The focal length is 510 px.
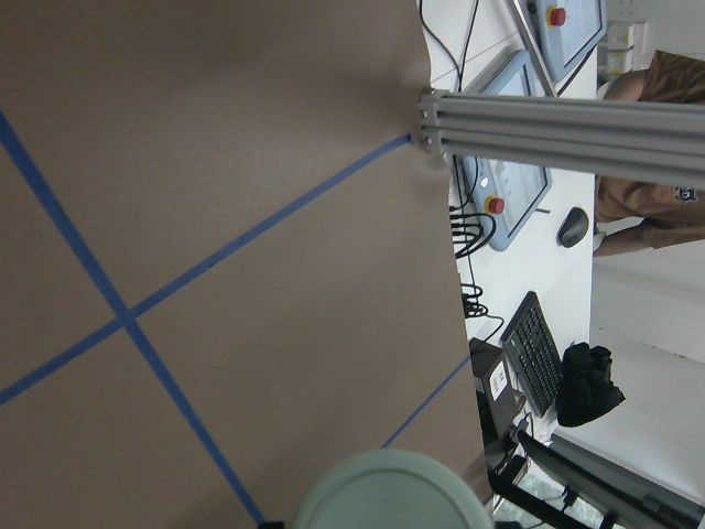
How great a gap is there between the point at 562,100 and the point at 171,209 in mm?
357

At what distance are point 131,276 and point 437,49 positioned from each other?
0.543 metres

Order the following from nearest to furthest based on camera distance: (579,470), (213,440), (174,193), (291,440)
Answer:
1. (174,193)
2. (213,440)
3. (291,440)
4. (579,470)

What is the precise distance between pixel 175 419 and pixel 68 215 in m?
0.203

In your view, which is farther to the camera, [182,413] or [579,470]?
[579,470]

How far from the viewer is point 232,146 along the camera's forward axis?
1.375ft

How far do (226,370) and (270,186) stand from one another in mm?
176

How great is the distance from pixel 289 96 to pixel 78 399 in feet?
0.973

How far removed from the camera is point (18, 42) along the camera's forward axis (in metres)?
0.302

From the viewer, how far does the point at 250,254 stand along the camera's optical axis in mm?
461

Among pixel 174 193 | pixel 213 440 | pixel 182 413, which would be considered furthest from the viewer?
pixel 213 440

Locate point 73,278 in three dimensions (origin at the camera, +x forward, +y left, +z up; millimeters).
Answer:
(360, 197, -8)

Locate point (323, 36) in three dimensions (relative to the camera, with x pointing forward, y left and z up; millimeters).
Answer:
(452, 26, 203)

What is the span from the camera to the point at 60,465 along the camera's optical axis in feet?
1.281

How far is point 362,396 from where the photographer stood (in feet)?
2.097

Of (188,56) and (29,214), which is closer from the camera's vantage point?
(29,214)

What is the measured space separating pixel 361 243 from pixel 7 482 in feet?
1.218

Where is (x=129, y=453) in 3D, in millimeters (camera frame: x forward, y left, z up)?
(430, 188, -157)

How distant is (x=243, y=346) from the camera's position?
1.590 feet

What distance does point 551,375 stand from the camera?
1356mm

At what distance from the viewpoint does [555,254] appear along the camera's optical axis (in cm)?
120.4

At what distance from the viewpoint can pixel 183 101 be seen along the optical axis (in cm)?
38.1

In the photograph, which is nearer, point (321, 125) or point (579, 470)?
point (321, 125)
